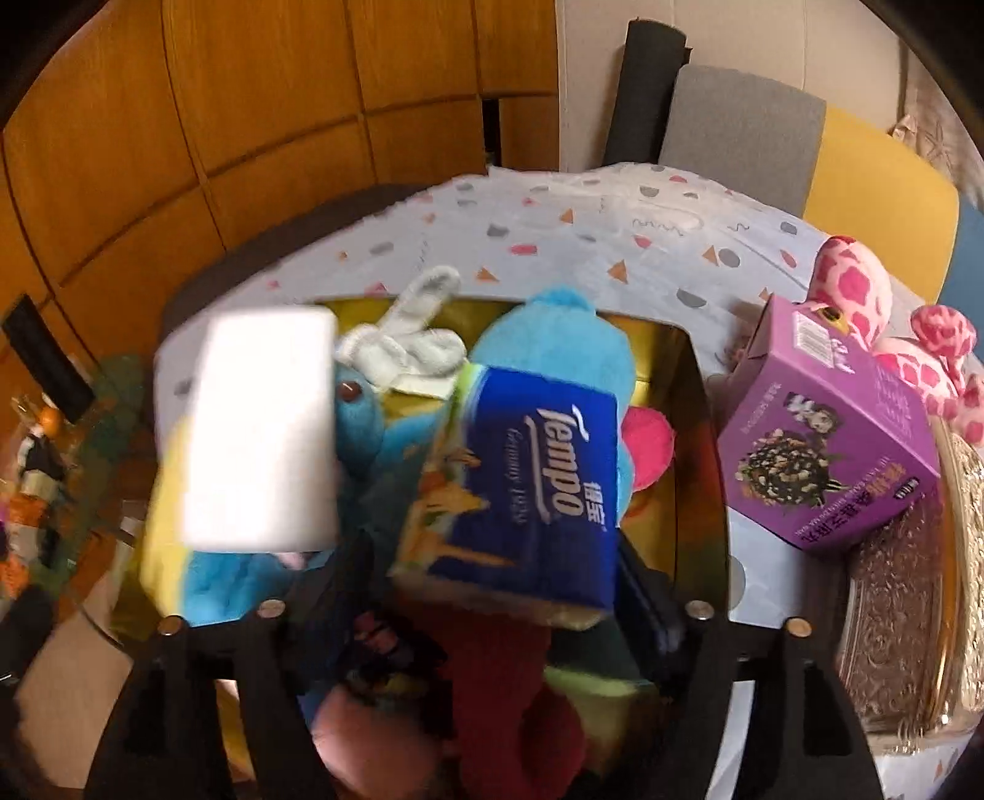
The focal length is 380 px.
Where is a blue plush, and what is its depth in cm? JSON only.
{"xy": [555, 337], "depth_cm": 17.2}
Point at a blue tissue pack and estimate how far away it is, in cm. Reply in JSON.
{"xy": [514, 515], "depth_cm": 8.9}
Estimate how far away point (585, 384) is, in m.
0.160
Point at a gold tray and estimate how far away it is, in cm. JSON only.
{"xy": [674, 523], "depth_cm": 18.0}
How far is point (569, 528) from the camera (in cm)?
8.8
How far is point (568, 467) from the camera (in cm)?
9.9
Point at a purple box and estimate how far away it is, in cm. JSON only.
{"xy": [791, 456], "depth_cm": 13.1}
